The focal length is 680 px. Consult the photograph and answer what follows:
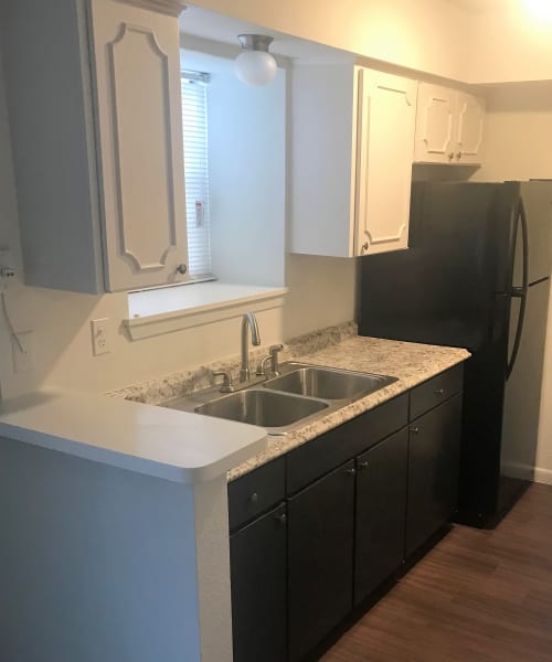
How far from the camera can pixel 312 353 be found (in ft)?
10.2

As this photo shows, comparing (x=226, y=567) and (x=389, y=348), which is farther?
(x=389, y=348)

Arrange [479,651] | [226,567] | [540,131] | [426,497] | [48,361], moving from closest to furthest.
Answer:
[226,567] < [48,361] < [479,651] < [426,497] < [540,131]

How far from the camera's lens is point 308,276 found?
3.12 m

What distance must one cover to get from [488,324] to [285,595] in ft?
5.26

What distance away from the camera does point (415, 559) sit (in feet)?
10.0

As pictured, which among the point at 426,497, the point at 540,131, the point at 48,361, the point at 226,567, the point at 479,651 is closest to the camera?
the point at 226,567

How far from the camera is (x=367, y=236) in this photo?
2.86 m

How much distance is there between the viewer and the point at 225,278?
10.2ft

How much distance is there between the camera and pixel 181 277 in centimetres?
199

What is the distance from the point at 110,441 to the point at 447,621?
167 cm

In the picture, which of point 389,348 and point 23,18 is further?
point 389,348

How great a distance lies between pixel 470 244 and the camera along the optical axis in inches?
121

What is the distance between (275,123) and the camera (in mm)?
2828

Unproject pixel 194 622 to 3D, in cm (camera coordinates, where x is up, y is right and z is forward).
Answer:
(-69, -19, 161)

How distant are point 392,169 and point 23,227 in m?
1.64

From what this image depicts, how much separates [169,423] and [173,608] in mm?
449

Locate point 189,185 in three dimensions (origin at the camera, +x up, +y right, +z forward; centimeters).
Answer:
(63, -37, 294)

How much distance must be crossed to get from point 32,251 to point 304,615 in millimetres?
1409

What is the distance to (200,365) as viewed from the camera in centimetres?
258

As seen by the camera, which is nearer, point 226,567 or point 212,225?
point 226,567

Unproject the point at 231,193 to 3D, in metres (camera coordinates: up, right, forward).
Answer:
(0.60, -0.20, 2.98)

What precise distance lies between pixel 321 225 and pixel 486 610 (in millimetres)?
1680
